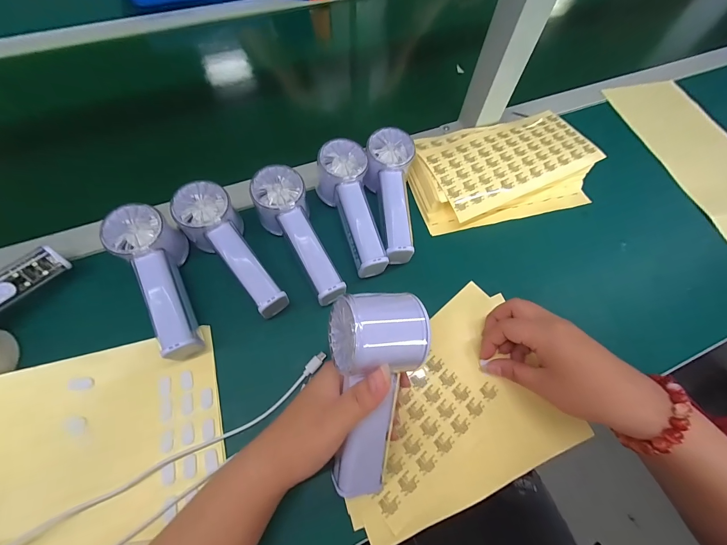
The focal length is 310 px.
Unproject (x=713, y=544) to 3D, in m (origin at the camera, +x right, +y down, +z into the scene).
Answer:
(0.275, 0.214, 0.245)

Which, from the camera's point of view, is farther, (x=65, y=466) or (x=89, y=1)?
(x=89, y=1)

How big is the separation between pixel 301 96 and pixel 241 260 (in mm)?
1012

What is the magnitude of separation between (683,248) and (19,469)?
2.352ft

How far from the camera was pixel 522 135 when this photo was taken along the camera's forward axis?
40.7 centimetres

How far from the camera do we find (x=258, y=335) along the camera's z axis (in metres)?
0.310

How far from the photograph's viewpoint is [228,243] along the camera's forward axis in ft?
1.012

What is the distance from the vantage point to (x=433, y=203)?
37.1 cm

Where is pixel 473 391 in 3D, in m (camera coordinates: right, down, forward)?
(0.104, 0.113, 0.294)

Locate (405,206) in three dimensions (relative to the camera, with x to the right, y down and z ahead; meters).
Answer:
(0.046, -0.072, 0.340)

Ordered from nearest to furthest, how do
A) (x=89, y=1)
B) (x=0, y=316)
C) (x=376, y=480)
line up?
(x=376, y=480) → (x=0, y=316) → (x=89, y=1)

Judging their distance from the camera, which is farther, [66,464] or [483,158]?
[483,158]

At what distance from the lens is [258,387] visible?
0.290m

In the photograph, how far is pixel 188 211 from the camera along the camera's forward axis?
0.311 meters

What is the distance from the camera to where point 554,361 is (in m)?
0.253

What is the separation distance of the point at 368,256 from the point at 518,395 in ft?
0.647

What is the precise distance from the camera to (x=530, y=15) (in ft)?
1.012

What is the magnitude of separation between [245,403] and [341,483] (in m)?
0.109

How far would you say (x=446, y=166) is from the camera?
1.231 feet

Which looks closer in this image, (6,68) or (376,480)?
(376,480)

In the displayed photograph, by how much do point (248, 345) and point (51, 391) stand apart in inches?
6.68

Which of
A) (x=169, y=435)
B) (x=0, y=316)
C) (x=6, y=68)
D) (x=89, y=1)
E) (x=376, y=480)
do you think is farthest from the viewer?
(x=89, y=1)

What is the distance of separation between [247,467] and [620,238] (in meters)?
0.469
